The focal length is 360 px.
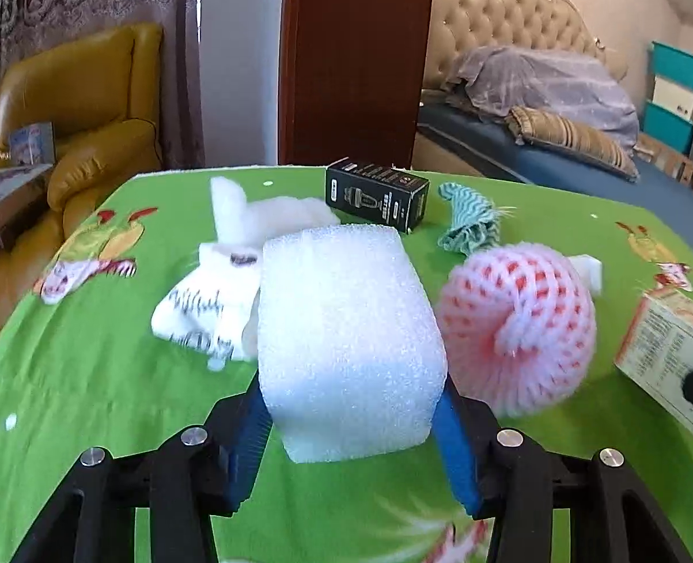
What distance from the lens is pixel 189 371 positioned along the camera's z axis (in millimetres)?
177

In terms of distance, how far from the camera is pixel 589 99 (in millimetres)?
1369

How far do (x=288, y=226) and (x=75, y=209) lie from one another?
781 millimetres

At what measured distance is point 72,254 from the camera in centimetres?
25.7

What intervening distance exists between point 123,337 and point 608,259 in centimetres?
42.9

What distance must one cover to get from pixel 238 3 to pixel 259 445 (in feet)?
4.795

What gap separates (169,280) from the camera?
9.30 inches

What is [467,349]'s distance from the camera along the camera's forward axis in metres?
0.144

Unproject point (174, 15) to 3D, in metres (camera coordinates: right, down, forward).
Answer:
(-0.746, -1.146, 1.078)

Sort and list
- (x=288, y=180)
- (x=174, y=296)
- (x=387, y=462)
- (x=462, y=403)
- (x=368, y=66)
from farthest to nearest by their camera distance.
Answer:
(x=368, y=66) → (x=288, y=180) → (x=174, y=296) → (x=387, y=462) → (x=462, y=403)

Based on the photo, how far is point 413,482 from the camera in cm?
13.7

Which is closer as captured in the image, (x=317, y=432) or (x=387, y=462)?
(x=317, y=432)

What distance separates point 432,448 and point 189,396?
124mm

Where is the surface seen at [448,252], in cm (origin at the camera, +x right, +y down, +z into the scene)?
(8.3, -2.3, 28.0)

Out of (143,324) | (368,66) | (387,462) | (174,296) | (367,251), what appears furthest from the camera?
(368,66)

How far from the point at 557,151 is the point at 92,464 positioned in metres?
1.448

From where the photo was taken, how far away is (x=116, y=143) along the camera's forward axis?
2.558ft

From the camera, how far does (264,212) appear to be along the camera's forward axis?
0.235 meters

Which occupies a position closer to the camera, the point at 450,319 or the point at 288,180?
the point at 450,319

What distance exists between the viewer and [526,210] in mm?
365

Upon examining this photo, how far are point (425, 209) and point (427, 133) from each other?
1561 mm

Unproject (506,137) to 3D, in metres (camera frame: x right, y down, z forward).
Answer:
(0.640, -0.579, 1.242)

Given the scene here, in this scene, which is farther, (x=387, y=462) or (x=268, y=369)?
(x=387, y=462)
